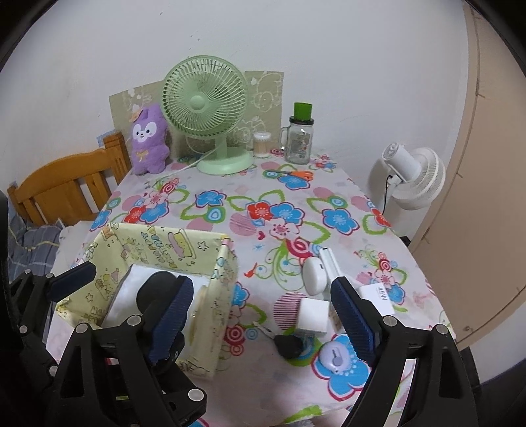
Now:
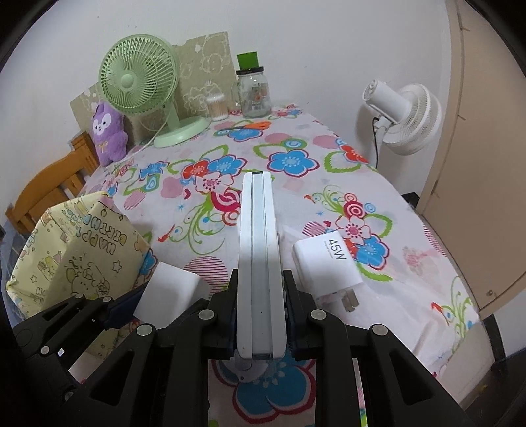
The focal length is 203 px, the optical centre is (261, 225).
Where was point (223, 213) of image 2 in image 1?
[298, 258]
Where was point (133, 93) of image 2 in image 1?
[201, 116]
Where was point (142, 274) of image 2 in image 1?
[236, 304]
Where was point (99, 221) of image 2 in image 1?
[226, 263]
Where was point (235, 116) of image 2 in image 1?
[276, 156]
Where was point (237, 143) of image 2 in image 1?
[290, 191]
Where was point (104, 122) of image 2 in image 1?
[147, 130]
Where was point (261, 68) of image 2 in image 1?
[312, 121]
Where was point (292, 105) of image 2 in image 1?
[325, 155]
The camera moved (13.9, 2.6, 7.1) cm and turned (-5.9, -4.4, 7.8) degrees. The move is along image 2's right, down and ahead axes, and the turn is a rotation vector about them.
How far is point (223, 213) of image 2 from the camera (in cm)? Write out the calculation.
Same point in image 1: (298, 258)
Lens distortion: small
Corrected for the turn = (298, 258) rotated by (5.9, 4.4, -7.8) degrees = (317, 231)
Shift in x = 317 − 223 = 94 px
Pixels from centre = 317 − 261 = 56 px
Depth = (focal length × move right − pixels from centre × move ahead) ÷ shift = (203 × 13.9 − 56 × 7.1) ÷ 94 = (2821.7 − 397.6) ÷ 94 = 2424.1 ÷ 94 = 25.8 cm
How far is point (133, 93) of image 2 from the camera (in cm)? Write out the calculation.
Same point in image 1: (201, 116)
Lens distortion: too large to triangulate
Estimated depth ≈ 30.7 cm
